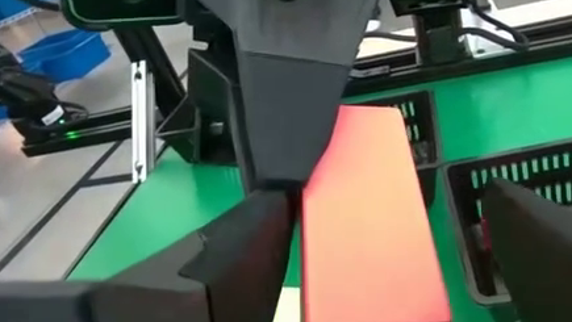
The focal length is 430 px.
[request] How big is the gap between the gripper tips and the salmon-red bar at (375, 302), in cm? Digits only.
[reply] 3.2
